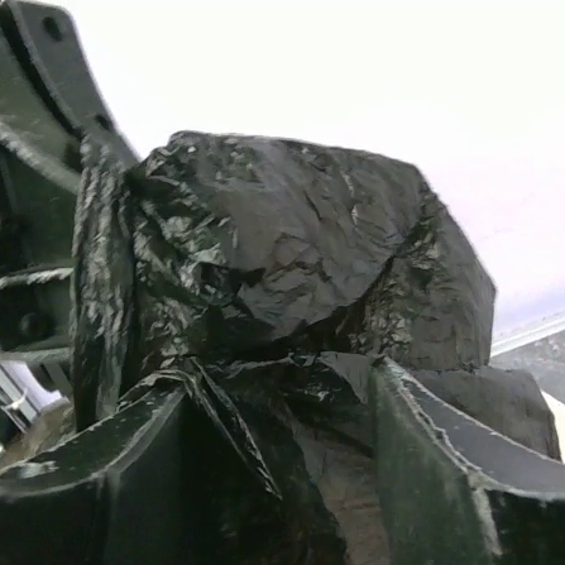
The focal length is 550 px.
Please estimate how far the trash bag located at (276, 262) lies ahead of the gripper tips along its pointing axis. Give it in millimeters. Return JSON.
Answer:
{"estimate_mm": 14}
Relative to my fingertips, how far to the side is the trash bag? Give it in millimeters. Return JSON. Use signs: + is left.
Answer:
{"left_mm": 3}
